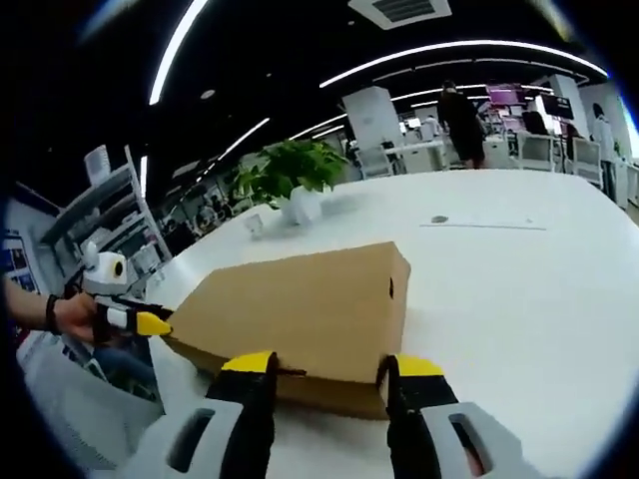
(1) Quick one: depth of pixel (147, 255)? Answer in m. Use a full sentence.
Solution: In camera coordinates, pixel (147, 255) has a depth of 1.534 m.
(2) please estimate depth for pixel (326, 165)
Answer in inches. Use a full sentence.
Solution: The distance from the camera to pixel (326, 165) is 24.4 in.
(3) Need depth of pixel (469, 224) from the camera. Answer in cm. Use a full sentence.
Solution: The camera sees pixel (469, 224) at a depth of 35.9 cm.
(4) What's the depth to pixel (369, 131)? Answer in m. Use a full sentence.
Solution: Along the camera's viewing axis, pixel (369, 131) is 4.807 m out.
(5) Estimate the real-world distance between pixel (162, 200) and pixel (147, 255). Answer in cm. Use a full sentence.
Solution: Measured point to point, pixel (162, 200) and pixel (147, 255) are 460.1 cm apart.
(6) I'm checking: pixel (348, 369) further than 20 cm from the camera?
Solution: No.
